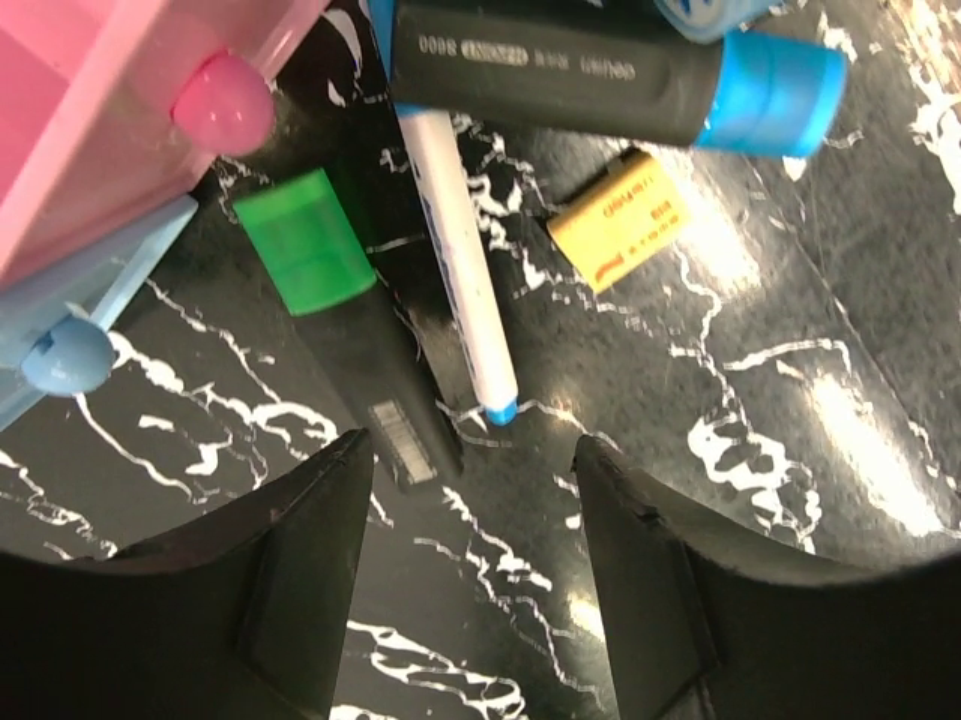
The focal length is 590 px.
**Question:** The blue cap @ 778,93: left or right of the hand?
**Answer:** right

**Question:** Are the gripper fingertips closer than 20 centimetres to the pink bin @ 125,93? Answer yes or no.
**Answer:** yes

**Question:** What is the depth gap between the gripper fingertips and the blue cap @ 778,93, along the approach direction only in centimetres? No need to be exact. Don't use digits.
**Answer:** five centimetres

